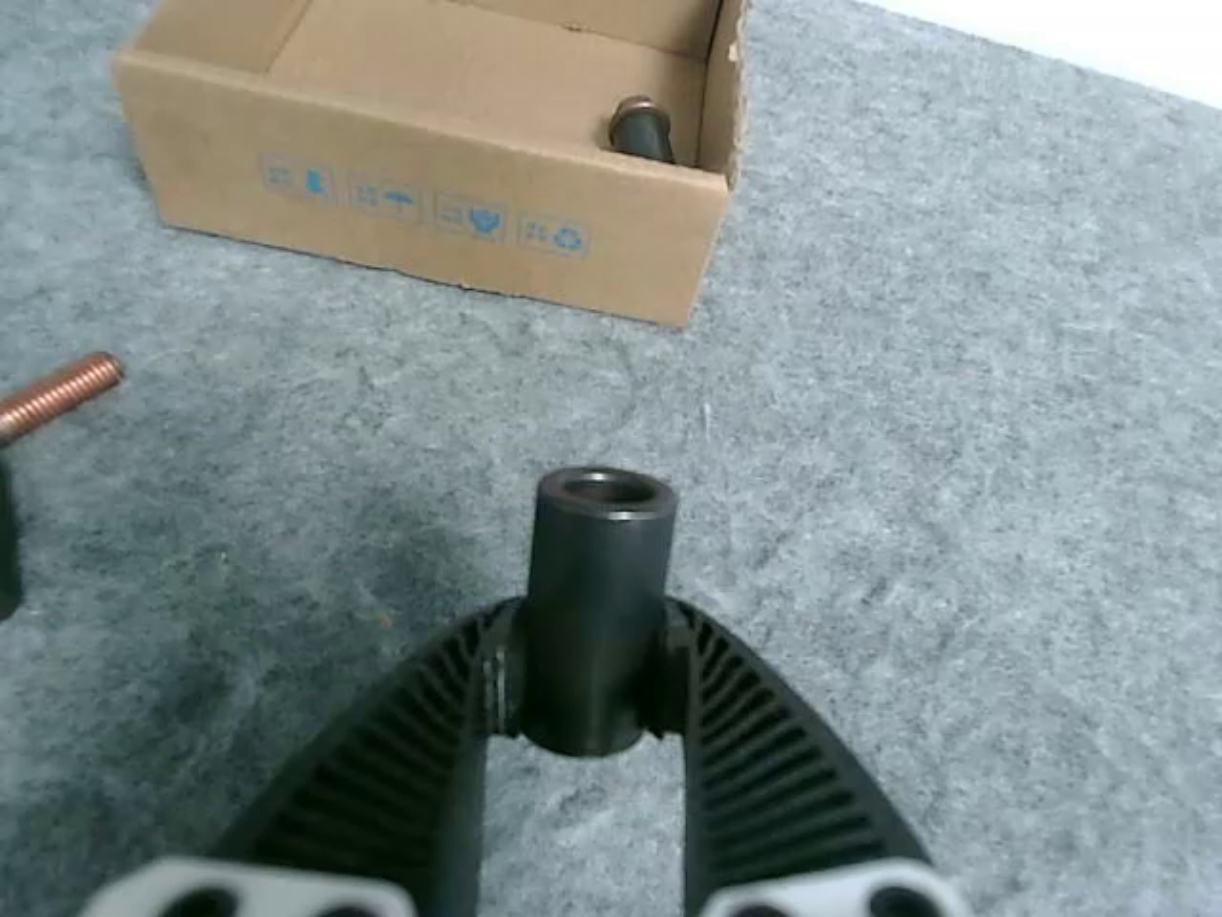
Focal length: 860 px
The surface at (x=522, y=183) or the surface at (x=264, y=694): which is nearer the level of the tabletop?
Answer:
the surface at (x=264, y=694)
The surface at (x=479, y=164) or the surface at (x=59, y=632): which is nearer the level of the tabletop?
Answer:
the surface at (x=59, y=632)
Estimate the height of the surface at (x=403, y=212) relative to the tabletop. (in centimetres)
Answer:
2.4 centimetres
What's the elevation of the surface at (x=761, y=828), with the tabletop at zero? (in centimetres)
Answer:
9.3 centimetres
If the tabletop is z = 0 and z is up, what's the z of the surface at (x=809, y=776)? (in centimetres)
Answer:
9.1 centimetres
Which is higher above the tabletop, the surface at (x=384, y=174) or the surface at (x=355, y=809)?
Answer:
the surface at (x=355, y=809)
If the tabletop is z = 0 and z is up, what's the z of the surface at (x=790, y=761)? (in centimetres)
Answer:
8.9 centimetres
